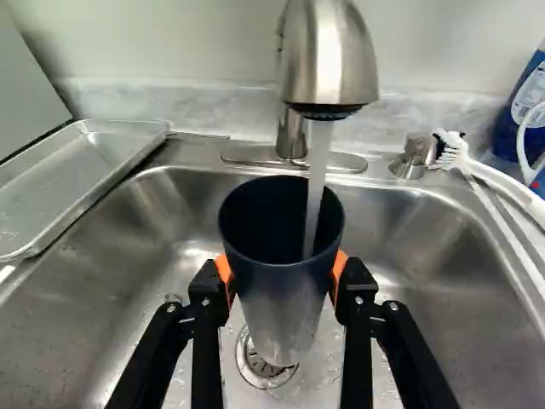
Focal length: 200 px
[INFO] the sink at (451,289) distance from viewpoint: 0.30 m
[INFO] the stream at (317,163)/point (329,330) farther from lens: point (329,330)
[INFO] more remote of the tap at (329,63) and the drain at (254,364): the drain
